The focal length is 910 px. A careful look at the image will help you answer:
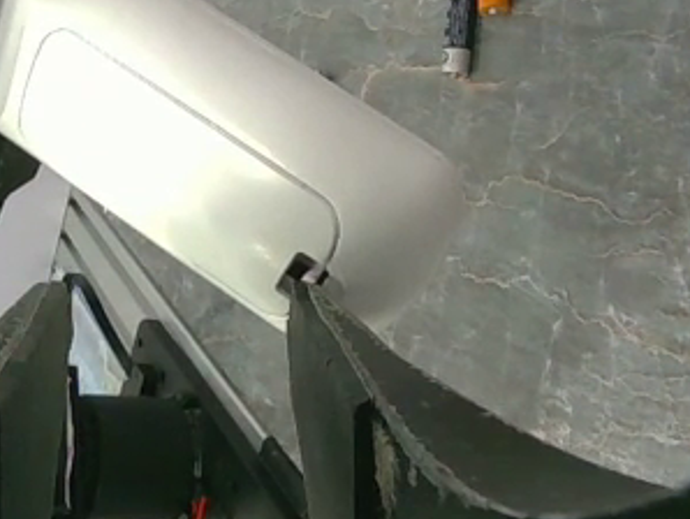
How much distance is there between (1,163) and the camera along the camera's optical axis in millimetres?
194

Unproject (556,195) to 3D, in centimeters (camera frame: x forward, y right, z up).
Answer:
(29.9, 6.5, 2.1)

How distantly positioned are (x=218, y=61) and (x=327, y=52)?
279 millimetres

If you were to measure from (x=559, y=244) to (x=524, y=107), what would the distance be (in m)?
0.049

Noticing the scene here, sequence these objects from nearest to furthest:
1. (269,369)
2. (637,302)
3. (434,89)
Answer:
(637,302) → (434,89) → (269,369)

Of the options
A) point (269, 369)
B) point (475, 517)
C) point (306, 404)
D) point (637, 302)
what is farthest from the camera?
point (269, 369)

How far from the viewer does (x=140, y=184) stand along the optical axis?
6.02 inches

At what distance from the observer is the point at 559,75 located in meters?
0.302

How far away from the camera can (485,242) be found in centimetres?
32.3

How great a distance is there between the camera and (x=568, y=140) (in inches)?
11.71

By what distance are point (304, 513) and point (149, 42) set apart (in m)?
0.285

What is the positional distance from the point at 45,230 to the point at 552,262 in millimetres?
510

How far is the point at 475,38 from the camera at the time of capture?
335mm

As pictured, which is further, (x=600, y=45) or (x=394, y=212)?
(x=600, y=45)

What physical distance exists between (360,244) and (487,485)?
0.074m

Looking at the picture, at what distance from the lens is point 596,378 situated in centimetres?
28.1

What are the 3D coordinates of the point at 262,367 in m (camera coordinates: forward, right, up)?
(0.439, -0.040, -0.051)

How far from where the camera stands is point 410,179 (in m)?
0.147

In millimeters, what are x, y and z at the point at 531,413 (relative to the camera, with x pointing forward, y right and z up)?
(300, 57, -47)

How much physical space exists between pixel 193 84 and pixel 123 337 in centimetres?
45.9

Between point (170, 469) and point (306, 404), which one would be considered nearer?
point (306, 404)

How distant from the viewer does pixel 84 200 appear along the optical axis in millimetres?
680
